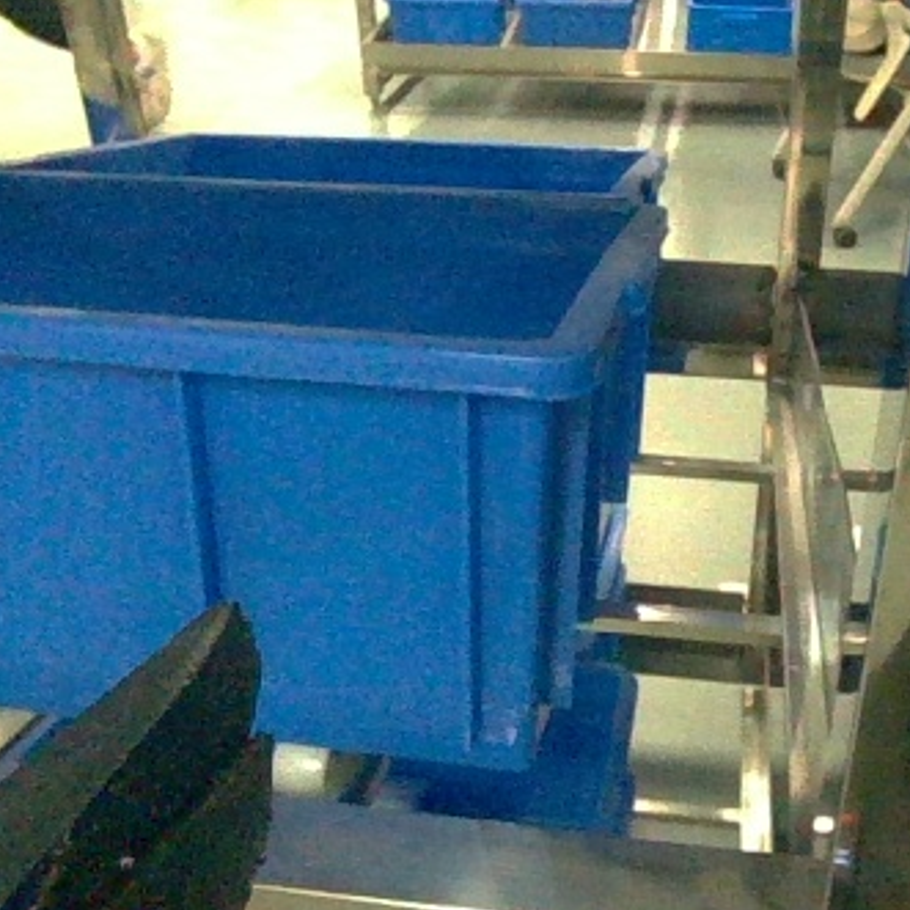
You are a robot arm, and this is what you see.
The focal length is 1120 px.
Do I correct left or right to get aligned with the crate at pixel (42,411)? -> left
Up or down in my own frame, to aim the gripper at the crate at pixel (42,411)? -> Down.
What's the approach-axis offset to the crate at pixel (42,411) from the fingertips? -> Roughly 10.4 inches.
